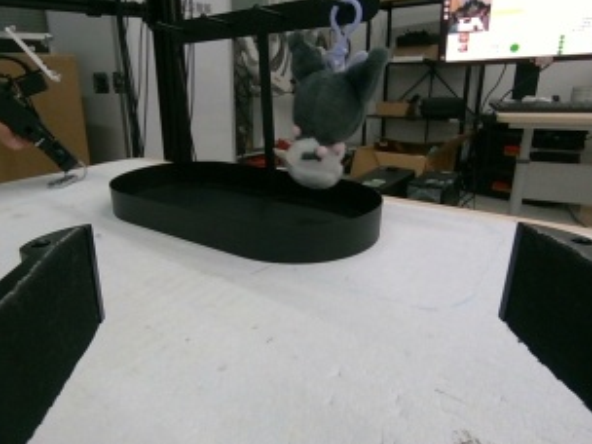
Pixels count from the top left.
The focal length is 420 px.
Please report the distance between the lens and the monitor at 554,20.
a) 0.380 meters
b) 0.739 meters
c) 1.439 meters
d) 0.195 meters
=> c
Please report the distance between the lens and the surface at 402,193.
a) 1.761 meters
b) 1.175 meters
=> a
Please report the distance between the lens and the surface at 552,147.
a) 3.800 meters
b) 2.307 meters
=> b
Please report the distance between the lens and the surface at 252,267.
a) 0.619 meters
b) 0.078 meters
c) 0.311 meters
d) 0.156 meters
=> c
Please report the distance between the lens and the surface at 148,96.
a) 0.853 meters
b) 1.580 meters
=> b
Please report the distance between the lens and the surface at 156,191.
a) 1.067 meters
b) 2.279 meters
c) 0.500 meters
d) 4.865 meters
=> c
